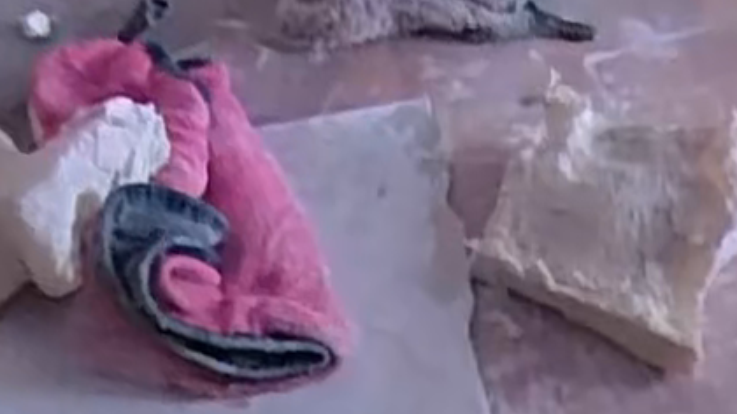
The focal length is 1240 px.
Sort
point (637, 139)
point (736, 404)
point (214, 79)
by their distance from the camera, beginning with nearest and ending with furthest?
point (736, 404), point (637, 139), point (214, 79)

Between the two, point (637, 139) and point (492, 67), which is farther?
point (492, 67)

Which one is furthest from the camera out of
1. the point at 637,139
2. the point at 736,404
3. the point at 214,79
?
the point at 214,79

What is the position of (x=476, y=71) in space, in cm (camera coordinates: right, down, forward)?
(5.4, -6.8, 61.4)

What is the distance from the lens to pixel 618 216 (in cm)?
49.0

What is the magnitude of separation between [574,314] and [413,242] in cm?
7.9

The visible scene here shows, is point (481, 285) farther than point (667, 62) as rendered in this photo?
No

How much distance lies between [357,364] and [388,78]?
0.179 metres

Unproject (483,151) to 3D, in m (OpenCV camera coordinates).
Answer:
(0.053, -0.025, 0.568)

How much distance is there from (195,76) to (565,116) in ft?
0.562

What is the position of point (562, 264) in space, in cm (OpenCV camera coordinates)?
(7.6, 2.2, 48.4)

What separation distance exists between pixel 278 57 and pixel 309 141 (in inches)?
2.33

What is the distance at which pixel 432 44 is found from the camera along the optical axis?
2.043ft

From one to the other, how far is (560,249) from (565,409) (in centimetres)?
6.2

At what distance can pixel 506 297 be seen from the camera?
50.3cm

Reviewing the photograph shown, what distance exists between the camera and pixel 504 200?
50.3cm

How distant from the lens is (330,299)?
49.1 centimetres

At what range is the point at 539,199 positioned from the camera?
1.655ft

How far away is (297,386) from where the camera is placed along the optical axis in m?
0.482

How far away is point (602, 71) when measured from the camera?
0.594 metres

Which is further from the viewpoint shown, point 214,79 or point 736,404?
point 214,79

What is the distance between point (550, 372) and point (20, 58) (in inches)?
12.30

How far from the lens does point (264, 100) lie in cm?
59.4
